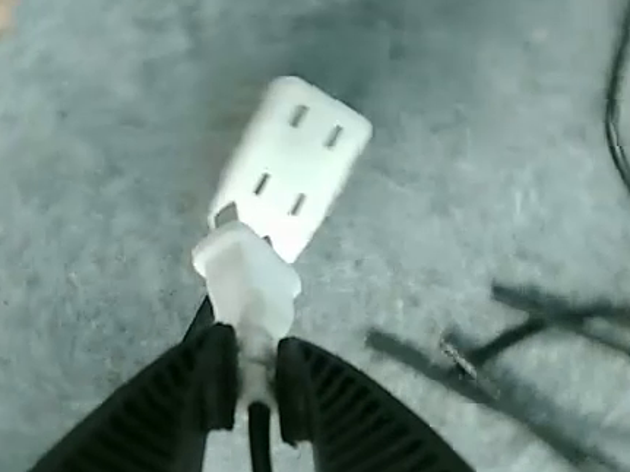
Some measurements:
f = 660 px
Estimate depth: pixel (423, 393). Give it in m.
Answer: ~0.231 m
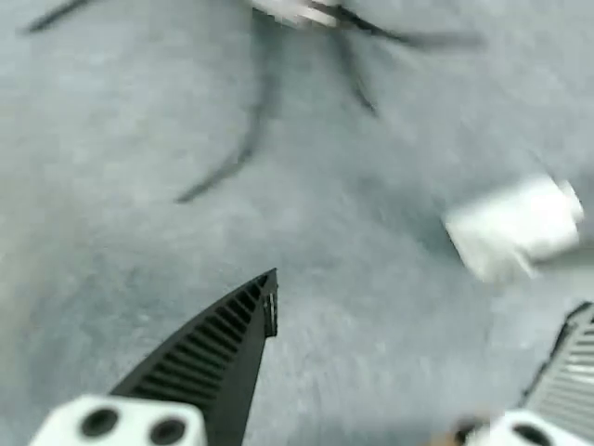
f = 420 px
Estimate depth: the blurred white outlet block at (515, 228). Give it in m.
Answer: ~0.204 m
